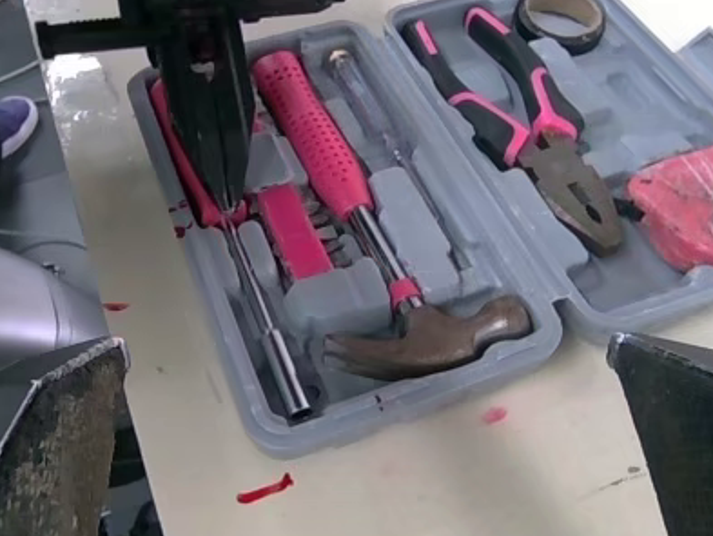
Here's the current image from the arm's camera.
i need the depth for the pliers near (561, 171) The camera is 30.7 cm from the pliers near (561, 171).
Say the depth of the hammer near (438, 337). 25.5 cm or so.
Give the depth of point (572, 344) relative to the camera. That's 27.4 cm.
